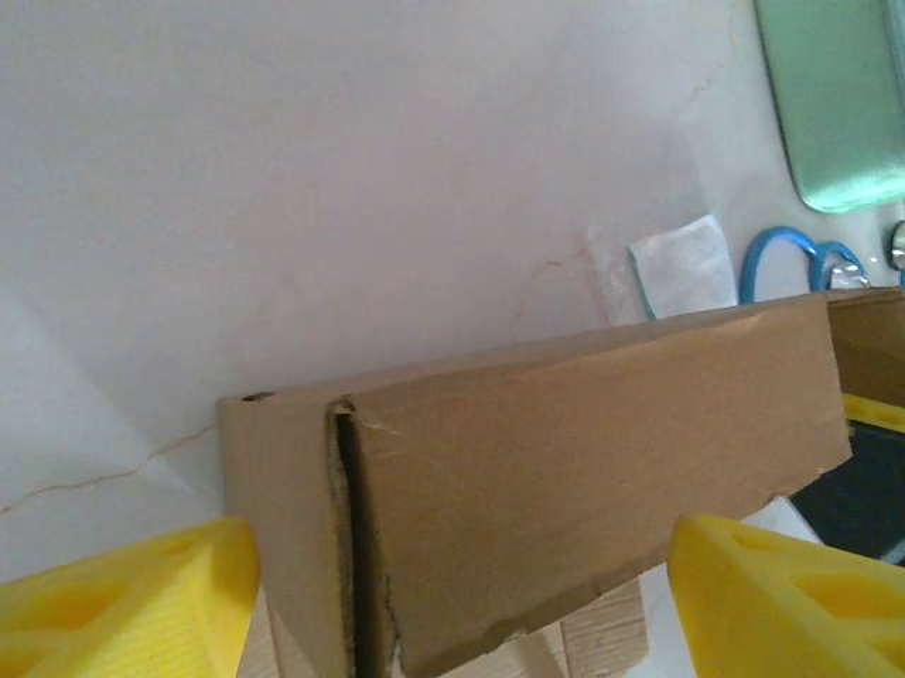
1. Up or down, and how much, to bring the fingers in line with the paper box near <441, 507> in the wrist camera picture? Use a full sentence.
The vertical component of the paper box near <441, 507>'s offset from the gripper axis, in the wrist image, is 6 millimeters up.
